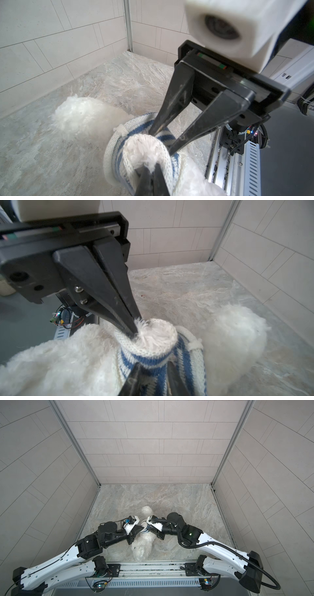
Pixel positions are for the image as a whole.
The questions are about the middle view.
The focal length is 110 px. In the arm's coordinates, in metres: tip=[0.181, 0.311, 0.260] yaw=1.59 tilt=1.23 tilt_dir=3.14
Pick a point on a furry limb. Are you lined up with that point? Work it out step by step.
Furry limb: at (153, 334)
Spot straight below the gripper: (149, 368)
Offset right in the picture ≈ 0.001 m
Offset up in the picture ≈ 0.017 m
Picture right, in the arm's axes = (cos(yaw), sin(yaw)) = (cos(1.59), sin(1.59)) = (-0.019, 1.000)
Picture up, in the arm's axes = (-sin(yaw), cos(yaw)) = (-1.000, -0.019)
Move = offset right × picture right + offset up × picture up = 0.001 × (-0.019, 1.000) + 0.017 × (-1.000, -0.019) = (-0.017, 0.001) m
Target = tip + move = (0.181, 0.311) + (-0.017, 0.001) = (0.164, 0.312) m
Distance to move = √((-0.017)² + 0.001²) = 0.017 m
Lined up (within 0.02 m)? 0.017 < 0.02, so yes
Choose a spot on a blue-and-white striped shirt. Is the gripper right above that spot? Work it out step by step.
Blue-and-white striped shirt: at (187, 356)
Spot straight below the gripper: (149, 368)
Offset right in the picture ≈ 0.033 m
Offset up in the picture ≈ 0.008 m
Picture right, in the arm's axes = (cos(yaw), sin(yaw)) = (cos(1.59), sin(1.59)) = (-0.019, 1.000)
Picture up, in the arm's axes = (-sin(yaw), cos(yaw)) = (-1.000, -0.019)
Move = offset right × picture right + offset up × picture up = 0.033 × (-0.019, 1.000) + 0.008 × (-1.000, -0.019) = (-0.009, 0.033) m
Target = tip + move = (0.181, 0.311) + (-0.009, 0.033) = (0.172, 0.344) m
Distance to move = √((-0.009)² + 0.033²) = 0.034 m
Lined up (within 0.02 m)? 0.034 ≥ 0.02, so no
